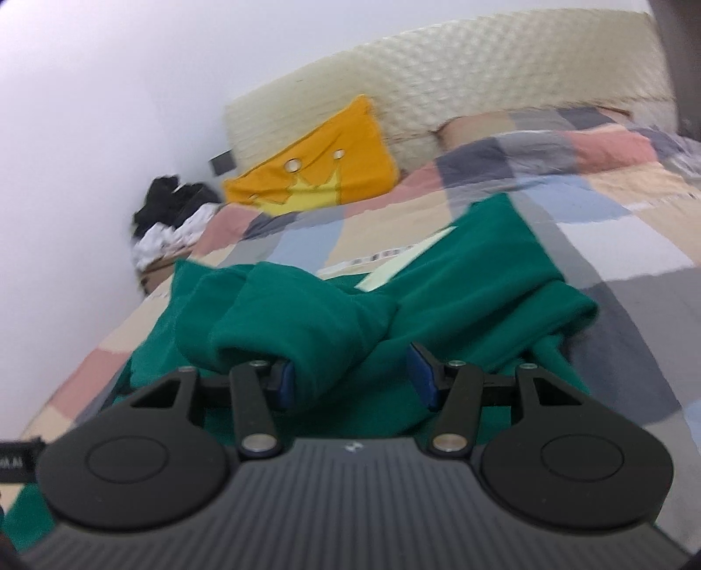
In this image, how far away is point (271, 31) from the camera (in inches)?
40.82

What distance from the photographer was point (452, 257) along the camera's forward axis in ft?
0.912

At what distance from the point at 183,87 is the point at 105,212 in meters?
0.697

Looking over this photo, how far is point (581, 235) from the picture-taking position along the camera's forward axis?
40.0 centimetres

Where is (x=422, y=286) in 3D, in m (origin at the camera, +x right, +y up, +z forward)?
(0.055, -0.012, 0.261)

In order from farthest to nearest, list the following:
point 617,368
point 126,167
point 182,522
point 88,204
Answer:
1. point 126,167
2. point 88,204
3. point 617,368
4. point 182,522

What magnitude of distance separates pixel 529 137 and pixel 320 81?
29.64 inches

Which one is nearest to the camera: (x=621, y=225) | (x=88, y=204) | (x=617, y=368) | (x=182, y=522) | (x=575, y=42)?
(x=182, y=522)

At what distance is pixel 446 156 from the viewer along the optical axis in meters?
0.763

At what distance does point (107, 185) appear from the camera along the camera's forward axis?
108.6 cm

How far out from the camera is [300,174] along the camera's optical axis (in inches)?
40.39

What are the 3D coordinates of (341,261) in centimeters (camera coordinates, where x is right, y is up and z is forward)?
(-2.4, 1.9, 59.4)

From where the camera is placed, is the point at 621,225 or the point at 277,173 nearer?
the point at 621,225

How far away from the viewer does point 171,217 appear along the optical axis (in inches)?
48.04

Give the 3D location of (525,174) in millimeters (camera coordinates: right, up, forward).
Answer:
(394, 224, 651)

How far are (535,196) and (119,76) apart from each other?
181.4cm

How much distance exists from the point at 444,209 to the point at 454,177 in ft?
0.473

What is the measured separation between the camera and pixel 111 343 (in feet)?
1.857

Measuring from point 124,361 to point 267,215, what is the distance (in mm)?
609

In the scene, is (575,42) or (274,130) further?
(274,130)

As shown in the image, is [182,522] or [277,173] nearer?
[182,522]

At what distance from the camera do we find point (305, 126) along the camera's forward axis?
111.1 cm

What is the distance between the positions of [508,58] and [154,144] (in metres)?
1.615
